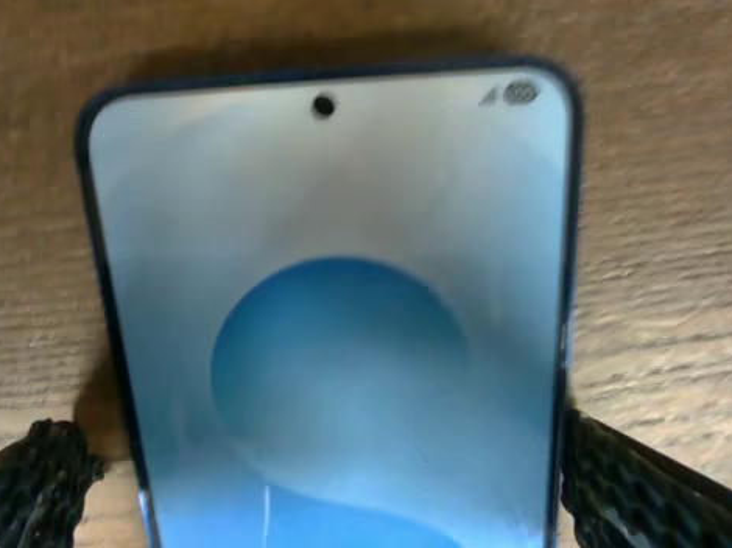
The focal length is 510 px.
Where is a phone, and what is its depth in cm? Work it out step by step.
Position in the image: (334, 210)
Endpoints: (106, 313), (570, 300)
Size in pixels = √((570 - 106)² + (313 - 300)²) = 464 px
Actual size ≈ 7.7 cm
Depth = focal length × actual size / size in pixels = 510 × 7.7 / 464 = 8.5 cm
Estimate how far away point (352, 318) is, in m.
0.083
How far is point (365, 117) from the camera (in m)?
0.075
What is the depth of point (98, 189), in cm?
7.9
